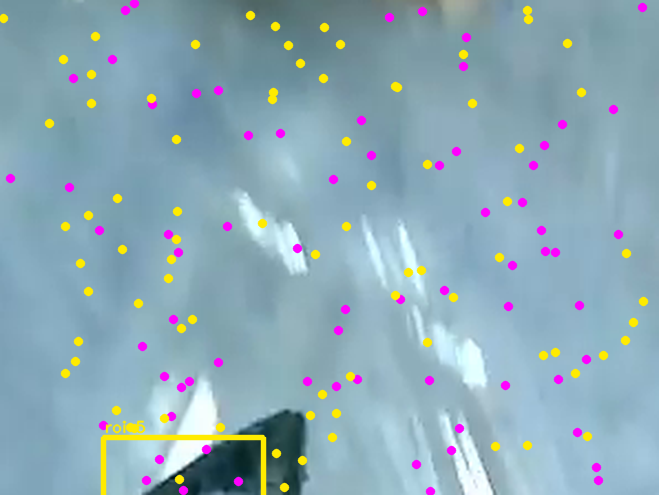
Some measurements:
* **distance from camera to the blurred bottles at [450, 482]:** 258 mm.
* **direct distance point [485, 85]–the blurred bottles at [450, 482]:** 103 mm.
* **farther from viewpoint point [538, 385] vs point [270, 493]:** Point [538, 385].
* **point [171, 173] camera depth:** 241 mm.
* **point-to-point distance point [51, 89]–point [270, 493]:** 154 mm.
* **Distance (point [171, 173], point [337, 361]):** 62 mm.
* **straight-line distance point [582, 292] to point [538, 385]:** 27 mm.
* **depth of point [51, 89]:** 237 mm.
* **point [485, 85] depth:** 235 mm.
